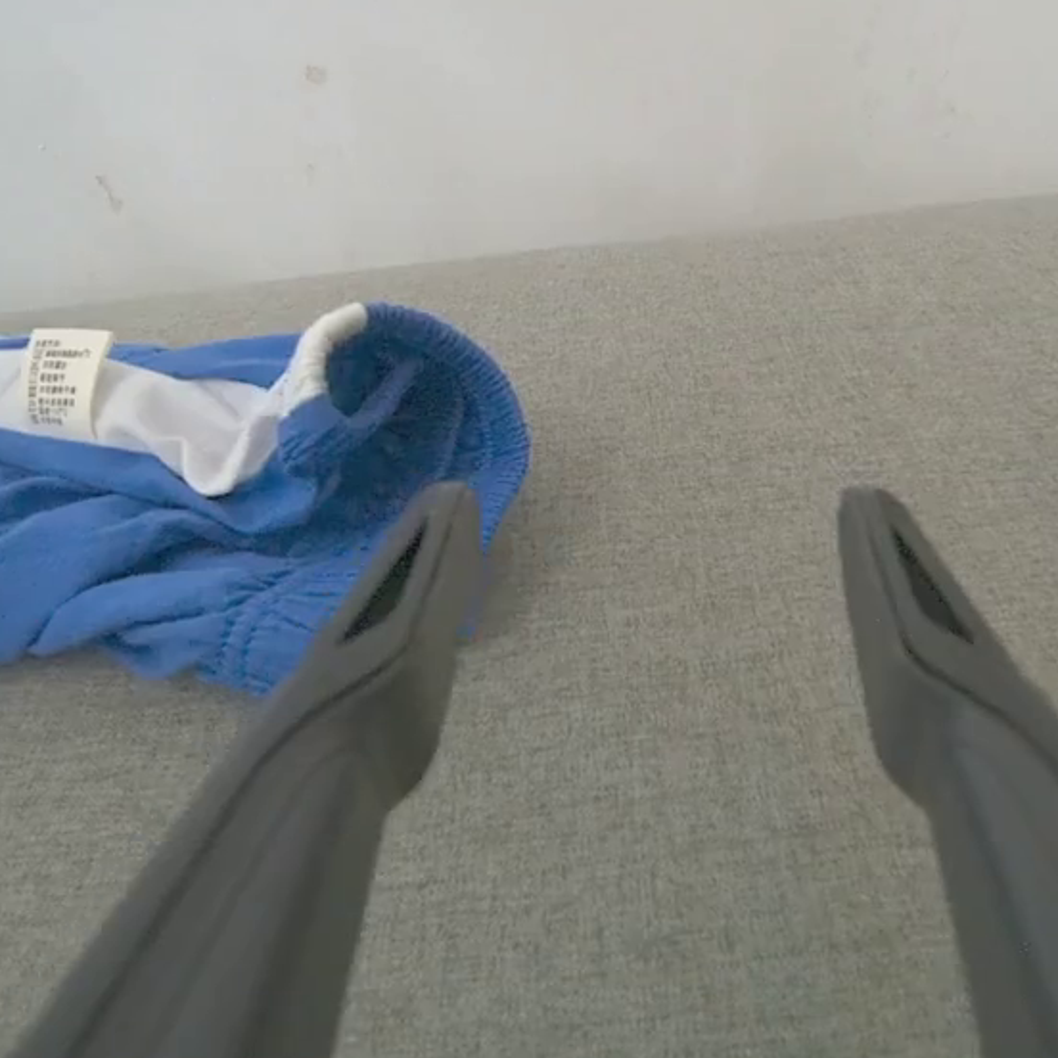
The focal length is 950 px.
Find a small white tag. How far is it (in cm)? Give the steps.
Pixel: (66, 351)
Edges: (53, 427), (72, 331)
Span in the image = sqrt((72 - 53)^2 + (427 - 331)^2) = 98 px
Physical span: about 2.3 cm
Depth = focal length * physical span / span in the image = 950 * 2.3 / 98 = 22.3 cm
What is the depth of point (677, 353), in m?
0.299
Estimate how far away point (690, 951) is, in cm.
15.7
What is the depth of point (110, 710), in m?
0.201
